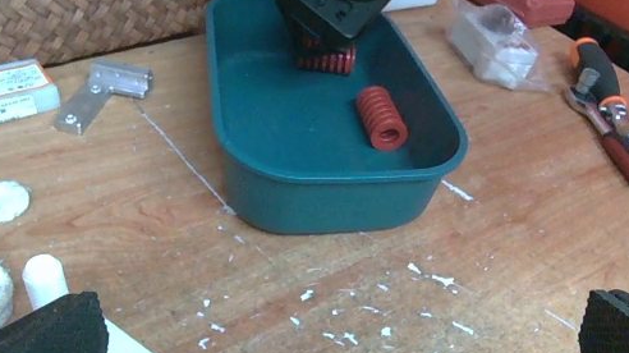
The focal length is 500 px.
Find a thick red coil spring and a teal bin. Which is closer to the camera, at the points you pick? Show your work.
Thick red coil spring: at (379, 114), depth: about 39.7 cm
Teal bin: at (292, 195), depth: about 28.4 cm
Depths: 28.4 < 39.7
Closer to the camera: teal bin
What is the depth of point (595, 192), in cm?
41.7
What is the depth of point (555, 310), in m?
0.31
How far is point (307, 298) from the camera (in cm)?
28.8
